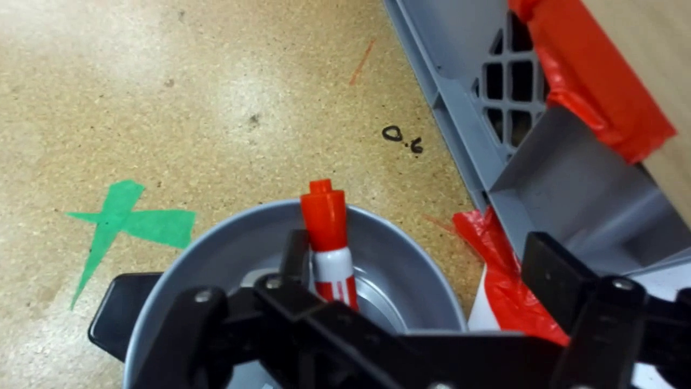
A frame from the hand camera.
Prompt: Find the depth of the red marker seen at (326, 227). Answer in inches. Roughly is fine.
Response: 6 inches

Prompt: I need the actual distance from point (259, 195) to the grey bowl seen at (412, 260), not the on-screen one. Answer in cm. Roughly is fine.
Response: 10 centimetres

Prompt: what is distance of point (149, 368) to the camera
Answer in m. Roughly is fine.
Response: 0.08 metres

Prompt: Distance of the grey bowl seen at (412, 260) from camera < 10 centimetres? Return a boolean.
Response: false

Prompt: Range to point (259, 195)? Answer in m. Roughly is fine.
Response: 0.23 metres

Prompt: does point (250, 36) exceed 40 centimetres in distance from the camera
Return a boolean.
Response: false

